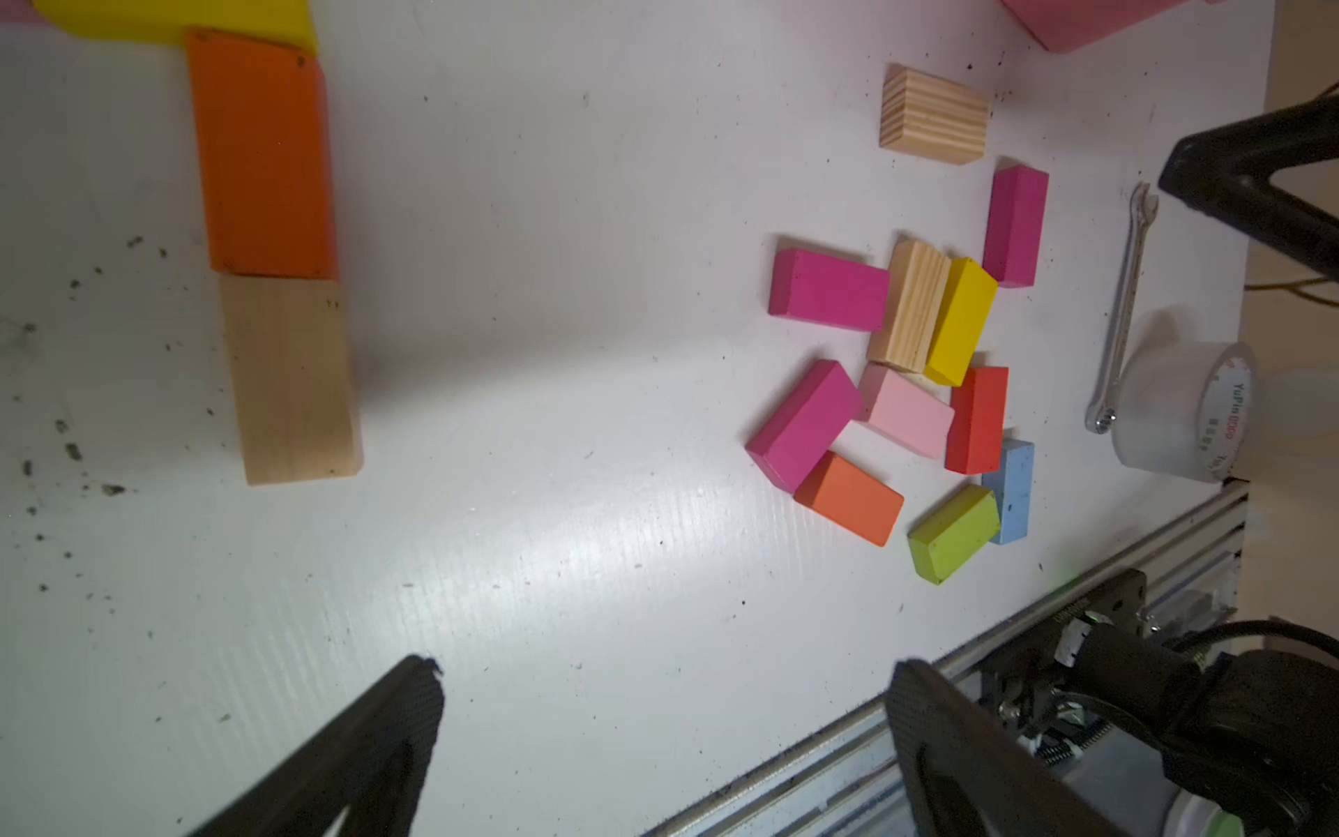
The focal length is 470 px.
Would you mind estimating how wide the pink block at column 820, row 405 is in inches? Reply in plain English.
1.2 inches or so.
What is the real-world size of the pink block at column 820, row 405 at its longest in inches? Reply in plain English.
around 2.4 inches
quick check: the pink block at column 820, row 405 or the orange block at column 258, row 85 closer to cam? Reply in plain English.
The orange block, by the look of it.
